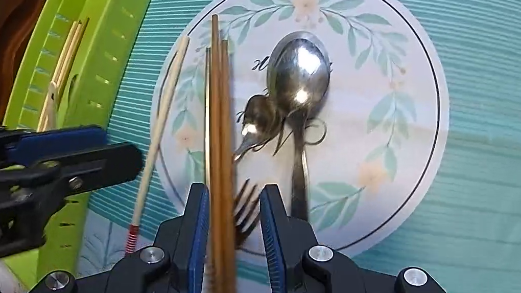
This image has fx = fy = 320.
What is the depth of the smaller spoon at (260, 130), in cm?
19.4
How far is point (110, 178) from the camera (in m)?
0.134
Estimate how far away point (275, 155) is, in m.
0.191
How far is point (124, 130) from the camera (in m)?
0.244
